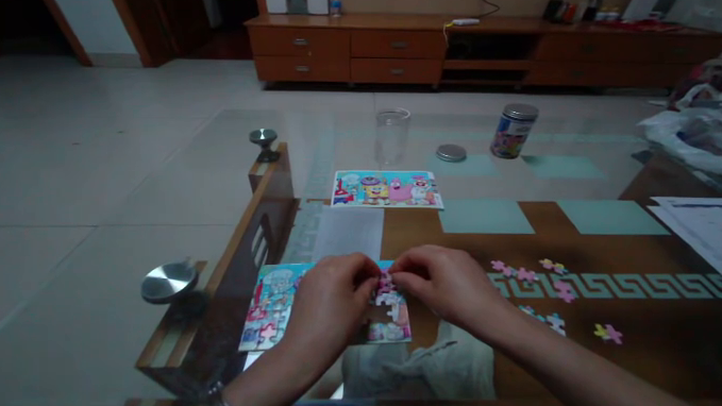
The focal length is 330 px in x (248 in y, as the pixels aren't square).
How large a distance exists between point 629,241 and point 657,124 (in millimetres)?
310

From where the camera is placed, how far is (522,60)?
153.4 centimetres

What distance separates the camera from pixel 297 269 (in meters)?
0.401

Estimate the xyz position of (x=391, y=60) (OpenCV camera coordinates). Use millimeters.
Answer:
(150, -928, 1483)

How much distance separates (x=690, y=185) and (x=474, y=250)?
1.376 ft

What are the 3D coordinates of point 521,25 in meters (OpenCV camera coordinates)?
(0.826, -1.187, 1.442)

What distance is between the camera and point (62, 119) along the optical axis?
1418mm

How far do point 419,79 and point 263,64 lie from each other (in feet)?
2.637

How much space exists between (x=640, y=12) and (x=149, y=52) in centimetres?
289.7

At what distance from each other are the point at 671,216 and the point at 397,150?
1.327 feet

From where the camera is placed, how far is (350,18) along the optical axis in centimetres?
155.1

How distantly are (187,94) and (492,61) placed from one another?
161.7 centimetres

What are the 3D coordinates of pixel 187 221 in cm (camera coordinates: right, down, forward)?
(-50.3, 6.2, 103.5)

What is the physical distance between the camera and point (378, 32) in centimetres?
137.1

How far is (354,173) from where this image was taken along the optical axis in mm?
528

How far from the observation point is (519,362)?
26.4 centimetres

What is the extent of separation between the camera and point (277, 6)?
58.89 inches

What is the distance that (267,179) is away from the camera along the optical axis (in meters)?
0.652
